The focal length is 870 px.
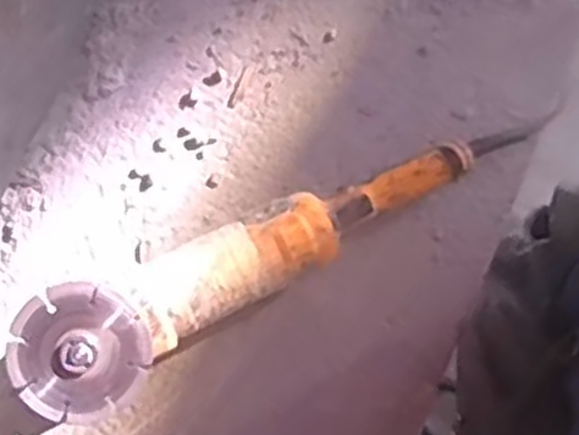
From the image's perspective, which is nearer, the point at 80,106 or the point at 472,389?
the point at 472,389

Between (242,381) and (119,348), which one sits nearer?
(119,348)

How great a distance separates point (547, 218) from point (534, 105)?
8.79 inches

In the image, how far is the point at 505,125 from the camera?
766mm

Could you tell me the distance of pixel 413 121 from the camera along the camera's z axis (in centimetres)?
76.4

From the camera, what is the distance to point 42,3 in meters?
0.646

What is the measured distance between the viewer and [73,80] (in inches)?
29.40

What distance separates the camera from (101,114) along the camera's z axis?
2.451 ft

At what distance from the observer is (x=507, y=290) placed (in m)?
1.332

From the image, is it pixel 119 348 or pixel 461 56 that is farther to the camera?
pixel 461 56

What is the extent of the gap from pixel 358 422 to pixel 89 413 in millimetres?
228

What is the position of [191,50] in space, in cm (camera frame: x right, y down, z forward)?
(-8.7, -14.7, 76.2)

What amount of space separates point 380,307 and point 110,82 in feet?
0.994

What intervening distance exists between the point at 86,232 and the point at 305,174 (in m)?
0.195

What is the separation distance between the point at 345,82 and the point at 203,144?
0.448 ft

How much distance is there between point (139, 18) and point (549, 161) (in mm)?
1093

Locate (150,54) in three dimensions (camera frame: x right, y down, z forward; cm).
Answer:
(-12.2, -14.4, 75.9)

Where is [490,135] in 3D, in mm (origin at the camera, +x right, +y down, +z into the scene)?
(173, -71, 764)

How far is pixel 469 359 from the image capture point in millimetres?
653

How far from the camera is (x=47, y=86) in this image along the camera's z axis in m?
0.719

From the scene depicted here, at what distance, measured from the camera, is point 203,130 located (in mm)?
750
